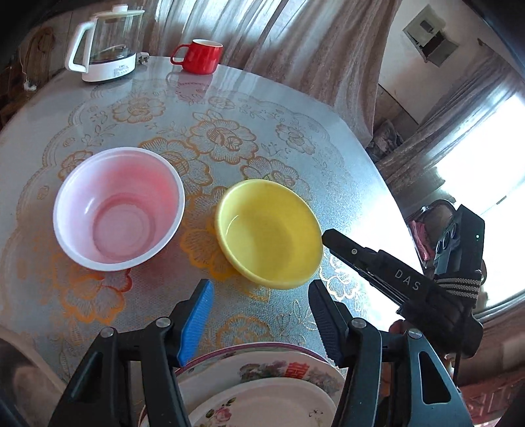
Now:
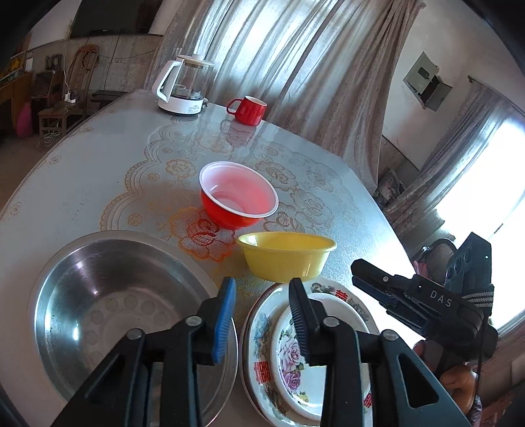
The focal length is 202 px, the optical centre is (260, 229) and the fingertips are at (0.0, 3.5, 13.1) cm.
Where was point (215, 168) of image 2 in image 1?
[94, 165]
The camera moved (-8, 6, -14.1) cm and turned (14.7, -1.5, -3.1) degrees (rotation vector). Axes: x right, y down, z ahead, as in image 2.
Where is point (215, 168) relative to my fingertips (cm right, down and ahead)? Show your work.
Match in image 1: (94, 165)
Lens distortion: too large to triangulate
Estimated depth ≈ 27.9 cm
Right of the camera ≈ -6.5 cm
Down from the camera ≈ -8.8 cm
From the fingertips = (right, down, depth) - fingertips = (-6.5, -8.8, 27.9) - (0.0, 3.5, 13.1) = (-6.5, -12.3, 14.8) cm
Between the fingers? no
